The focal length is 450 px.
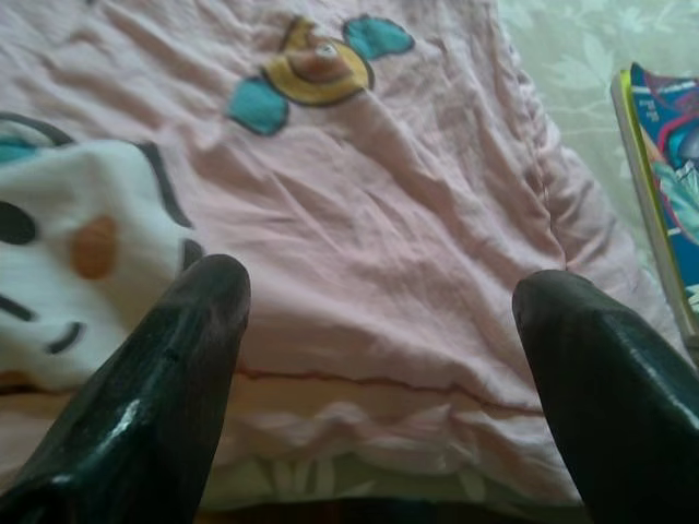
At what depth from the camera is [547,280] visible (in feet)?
0.294

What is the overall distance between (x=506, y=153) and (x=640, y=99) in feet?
0.416

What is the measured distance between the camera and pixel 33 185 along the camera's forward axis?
0.603ft

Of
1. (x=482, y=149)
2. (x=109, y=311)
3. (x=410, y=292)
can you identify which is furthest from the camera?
(x=482, y=149)

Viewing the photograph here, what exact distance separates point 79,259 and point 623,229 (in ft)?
0.875

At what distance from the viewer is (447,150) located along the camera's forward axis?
0.805ft

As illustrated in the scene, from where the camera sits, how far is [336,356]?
0.192 m

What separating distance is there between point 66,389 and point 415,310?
0.152m

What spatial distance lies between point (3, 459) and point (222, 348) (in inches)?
6.29

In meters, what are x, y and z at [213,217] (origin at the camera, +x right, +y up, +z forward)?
(-0.064, 0.019, 0.203)

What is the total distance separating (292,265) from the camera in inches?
7.93

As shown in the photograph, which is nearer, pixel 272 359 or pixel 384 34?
pixel 272 359

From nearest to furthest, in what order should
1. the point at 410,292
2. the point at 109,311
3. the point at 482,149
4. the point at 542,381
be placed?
the point at 542,381
the point at 109,311
the point at 410,292
the point at 482,149

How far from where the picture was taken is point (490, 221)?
0.234 meters

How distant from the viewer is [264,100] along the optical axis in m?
0.237

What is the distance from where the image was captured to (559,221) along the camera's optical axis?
236 millimetres

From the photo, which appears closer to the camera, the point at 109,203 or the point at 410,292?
the point at 109,203

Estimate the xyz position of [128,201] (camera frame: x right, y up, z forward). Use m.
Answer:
(-0.094, 0.024, 0.183)

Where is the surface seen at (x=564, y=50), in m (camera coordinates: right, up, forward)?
(0.159, 0.156, 0.327)

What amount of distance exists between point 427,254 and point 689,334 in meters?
0.141

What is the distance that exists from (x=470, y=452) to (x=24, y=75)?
30.1cm

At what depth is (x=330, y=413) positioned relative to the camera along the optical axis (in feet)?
0.648

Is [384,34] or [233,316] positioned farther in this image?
[384,34]
